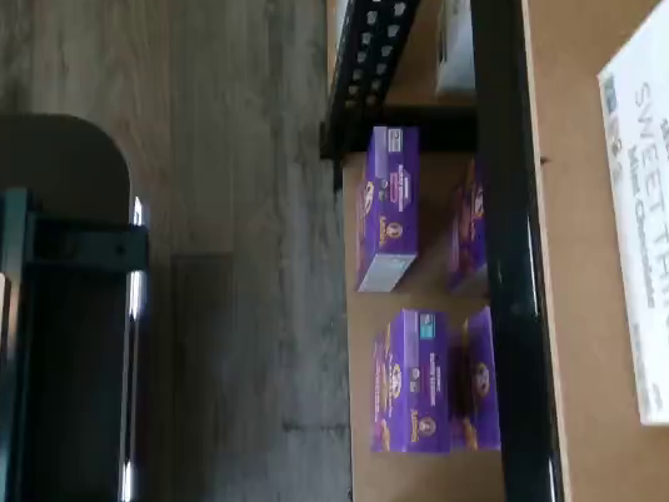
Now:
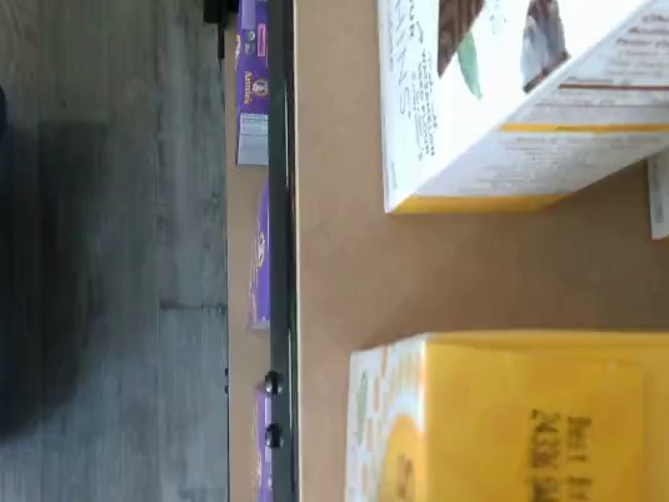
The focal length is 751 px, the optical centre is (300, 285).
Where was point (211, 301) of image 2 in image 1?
[330, 421]
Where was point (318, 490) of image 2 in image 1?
out of view
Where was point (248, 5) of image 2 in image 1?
[381, 157]
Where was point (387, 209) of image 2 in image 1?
[645, 421]
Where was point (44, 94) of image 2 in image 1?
[176, 230]
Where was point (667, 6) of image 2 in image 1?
out of view
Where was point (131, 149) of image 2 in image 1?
[254, 278]
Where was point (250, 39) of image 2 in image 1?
[383, 187]
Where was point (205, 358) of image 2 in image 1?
[326, 480]
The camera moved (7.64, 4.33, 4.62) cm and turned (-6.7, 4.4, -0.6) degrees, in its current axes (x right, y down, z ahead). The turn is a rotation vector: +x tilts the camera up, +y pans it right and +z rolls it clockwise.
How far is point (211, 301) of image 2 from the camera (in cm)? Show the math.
In image 1: (330, 421)
Lens distortion: small
With the camera's turn undone = (330, 421) rotated by (6.7, -4.4, 0.6) degrees = (271, 332)
Disparity in x = 271 − 211 = 60 px
Pixels from centre = 271 − 300 = -29 px
Depth = (focal length × move right − pixels from centre × move ahead) / disparity = (751 × 7.64 − (-29) × 4.62) / 60 = (5737.64 − (-133.98)) / 60 = 5871.62 / 60 = 97.9 cm
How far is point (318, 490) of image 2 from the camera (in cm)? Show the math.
In image 1: out of view, so can't triangulate
Depth by eye ≈ 23.9 cm
